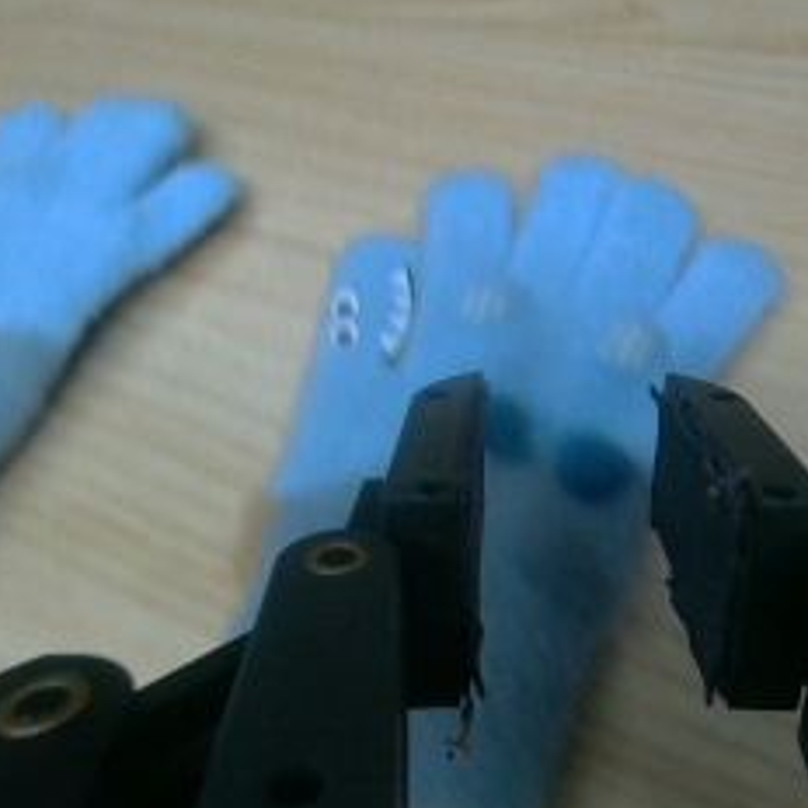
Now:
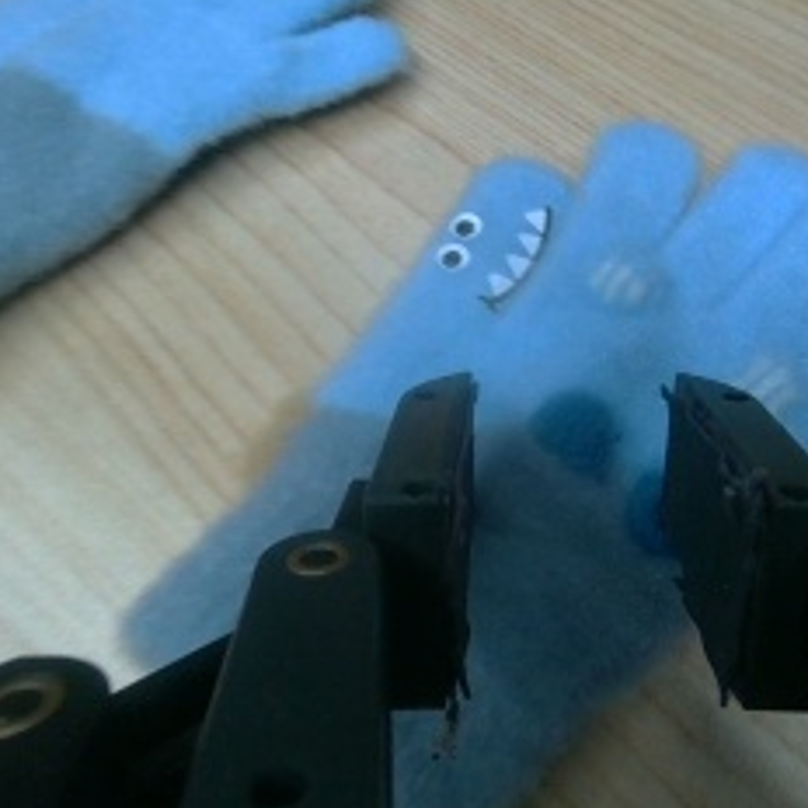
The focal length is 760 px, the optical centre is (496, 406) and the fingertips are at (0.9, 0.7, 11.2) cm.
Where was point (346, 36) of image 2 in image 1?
[180, 185]
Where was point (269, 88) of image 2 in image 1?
[129, 251]
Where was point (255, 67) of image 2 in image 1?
[110, 238]
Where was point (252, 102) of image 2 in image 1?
[118, 268]
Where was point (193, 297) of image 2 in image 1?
[128, 452]
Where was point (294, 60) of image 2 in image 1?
[141, 221]
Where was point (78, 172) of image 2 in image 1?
out of view
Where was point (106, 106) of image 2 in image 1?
out of view
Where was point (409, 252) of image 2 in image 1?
[303, 345]
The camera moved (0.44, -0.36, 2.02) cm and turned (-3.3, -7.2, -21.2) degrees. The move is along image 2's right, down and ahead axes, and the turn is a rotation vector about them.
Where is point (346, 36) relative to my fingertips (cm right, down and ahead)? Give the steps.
Match in image 1: (180, 185)
Lens distortion: small
Corrected for the turn = (180, 185) rotated by (3.3, 7.2, 21.2) degrees = (385, 65)
Disparity in x = 385 - 346 = 39 px
Pixels from centre = 385 - 496 = -111 px
Depth = (focal length · move right - pixels from centre · move ahead) / disparity = (760 · 0.44 - (-111) · 2.02) / 39 = (334.4 - (-224.22)) / 39 = 558.62 / 39 = 14.3 cm
Right of the camera = (x - centre x) · depth / focal length = (346 - 496) · 14.3 / 760 = -2.8 cm
Down from the camera = (y - centre y) · depth / focal length = (36 - 406) · 14.3 / 760 = -7.0 cm
From the fingertips = (right, down, depth) - fingertips = (-2.8, -7.0, 14.3) - (0.9, 0.7, 11.2) = (-3.7, -7.7, 3.1) cm
Would closing now pinch that exact spot? no
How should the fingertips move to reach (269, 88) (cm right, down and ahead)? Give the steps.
Match in image 1: (129, 251)
Lens distortion: small
Corrected for the turn = (129, 251) rotated by (3.3, 7.2, 21.2) degrees = (318, 111)
Disparity in x = 318 - 269 = 49 px
Pixels from centre = 318 - 496 = -178 px
Depth = (focal length · move right - pixels from centre · move ahead) / disparity = (760 · 0.44 - (-178) · 2.02) / 49 = (334.4 - (-359.56)) / 49 = 693.96 / 49 = 14.2 cm
Right of the camera = (x - centre x) · depth / focal length = (269 - 496) · 14.2 / 760 = -4.2 cm
Down from the camera = (y - centre y) · depth / focal length = (88 - 406) · 14.2 / 760 = -5.9 cm
From the fingertips = (right, down, depth) - fingertips = (-4.2, -5.9, 14.2) - (0.9, 0.7, 11.2) = (-5.1, -6.6, 3.0) cm
Would closing now pinch that exact spot? no
